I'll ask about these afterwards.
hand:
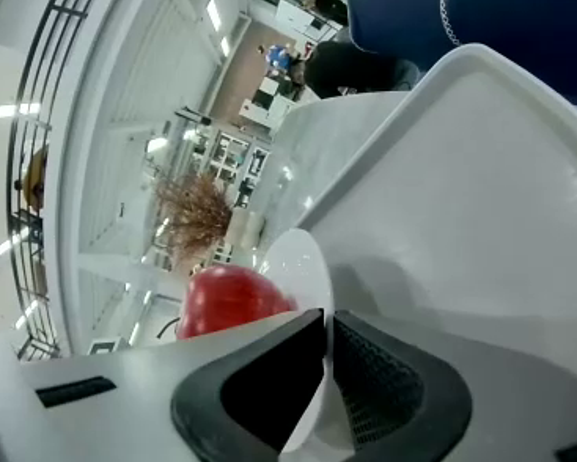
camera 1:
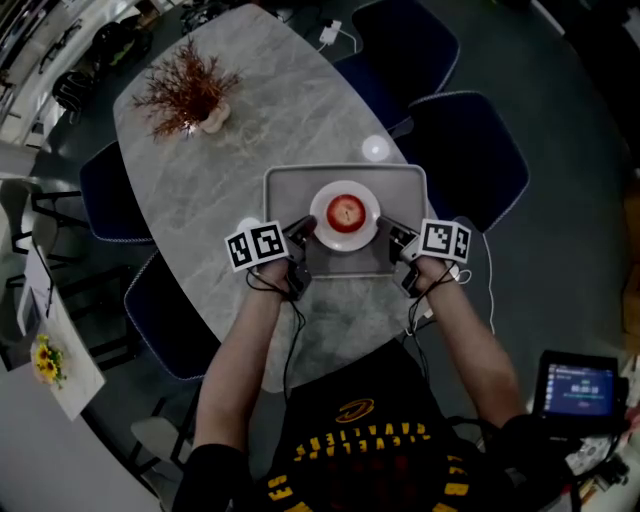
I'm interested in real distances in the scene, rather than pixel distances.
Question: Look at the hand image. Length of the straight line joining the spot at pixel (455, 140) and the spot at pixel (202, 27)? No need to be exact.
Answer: It comes to 523 centimetres.

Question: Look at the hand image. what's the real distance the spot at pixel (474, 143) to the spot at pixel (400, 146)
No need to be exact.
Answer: I'd say 6 centimetres.

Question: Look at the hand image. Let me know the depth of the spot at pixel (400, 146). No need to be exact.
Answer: I'd estimate 16 centimetres.

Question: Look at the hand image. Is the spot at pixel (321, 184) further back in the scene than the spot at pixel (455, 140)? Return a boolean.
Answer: true

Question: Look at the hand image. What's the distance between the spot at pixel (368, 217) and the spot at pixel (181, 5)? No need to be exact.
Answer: About 426 centimetres.

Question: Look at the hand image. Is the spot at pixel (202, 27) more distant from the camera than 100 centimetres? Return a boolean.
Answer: true

